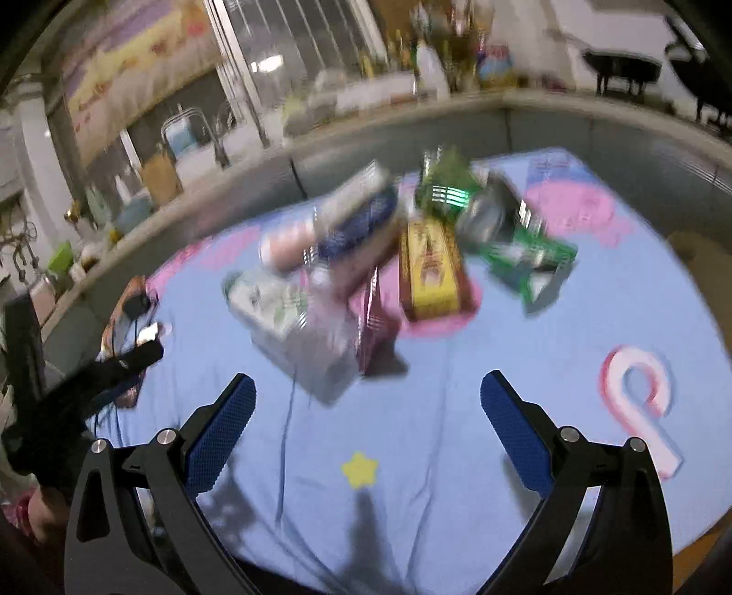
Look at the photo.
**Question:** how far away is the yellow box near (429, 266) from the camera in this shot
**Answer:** 0.243 meters

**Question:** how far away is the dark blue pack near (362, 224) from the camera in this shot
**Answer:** 0.288 meters

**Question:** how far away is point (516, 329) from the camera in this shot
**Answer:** 0.196 meters

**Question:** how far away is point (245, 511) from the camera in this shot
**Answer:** 0.152 meters

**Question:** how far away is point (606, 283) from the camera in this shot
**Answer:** 0.185 meters

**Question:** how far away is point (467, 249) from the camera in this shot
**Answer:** 0.279 meters

